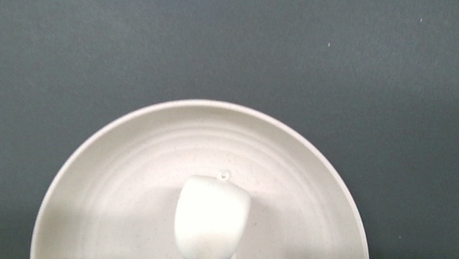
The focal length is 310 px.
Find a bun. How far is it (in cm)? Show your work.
Pixel: (210, 219)
Endpoints: (176, 212), (243, 230)
Span in pixels = sqrt((243 - 176)**2 + (230 - 212)**2) = 69 px
Physical span ~ 3.3 cm
Distance from the camera = focal length * physical span / span in pixels = 310 * 3.3 / 69 = 14.8 cm
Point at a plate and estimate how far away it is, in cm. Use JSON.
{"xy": [92, 207], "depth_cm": 19.8}
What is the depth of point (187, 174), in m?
0.199
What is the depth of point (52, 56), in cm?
20.5
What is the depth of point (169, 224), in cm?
20.4
